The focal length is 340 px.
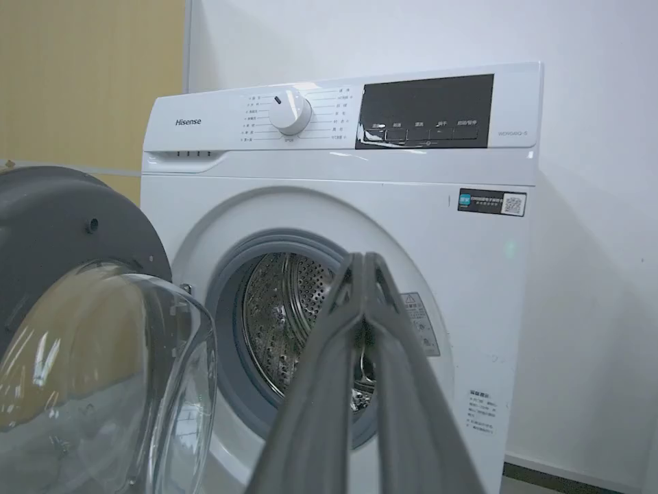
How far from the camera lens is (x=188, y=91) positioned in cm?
122.2

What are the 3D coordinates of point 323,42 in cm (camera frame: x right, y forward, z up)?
(-1.4, 95.5, 58.7)

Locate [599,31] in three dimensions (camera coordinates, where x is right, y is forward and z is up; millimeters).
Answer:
(579, 646, 465)

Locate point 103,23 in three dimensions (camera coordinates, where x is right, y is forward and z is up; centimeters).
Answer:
(-64.1, 97.4, 63.4)

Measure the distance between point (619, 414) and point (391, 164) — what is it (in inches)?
32.07

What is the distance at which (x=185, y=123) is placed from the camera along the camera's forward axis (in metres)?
0.554

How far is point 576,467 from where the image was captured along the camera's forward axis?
74.5 centimetres

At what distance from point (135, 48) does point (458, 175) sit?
1147 millimetres

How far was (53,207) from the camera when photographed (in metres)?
0.282

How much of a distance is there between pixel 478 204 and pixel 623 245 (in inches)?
22.84

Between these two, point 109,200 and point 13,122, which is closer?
point 109,200

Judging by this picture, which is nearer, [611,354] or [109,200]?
[109,200]

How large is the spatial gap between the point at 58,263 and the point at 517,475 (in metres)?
1.047

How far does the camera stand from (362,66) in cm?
91.0

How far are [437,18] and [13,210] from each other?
36.18 inches

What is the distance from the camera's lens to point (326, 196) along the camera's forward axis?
1.451ft

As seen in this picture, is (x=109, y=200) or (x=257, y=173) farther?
(x=257, y=173)

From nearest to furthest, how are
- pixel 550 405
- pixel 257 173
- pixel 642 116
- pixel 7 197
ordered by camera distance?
pixel 7 197 < pixel 257 173 < pixel 642 116 < pixel 550 405

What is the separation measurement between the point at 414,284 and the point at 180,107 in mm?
468

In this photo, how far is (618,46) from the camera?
0.634 metres

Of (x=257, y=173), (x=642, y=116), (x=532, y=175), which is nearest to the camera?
(x=532, y=175)

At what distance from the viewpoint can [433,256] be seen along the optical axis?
372 mm

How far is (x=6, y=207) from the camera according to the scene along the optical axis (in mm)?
244
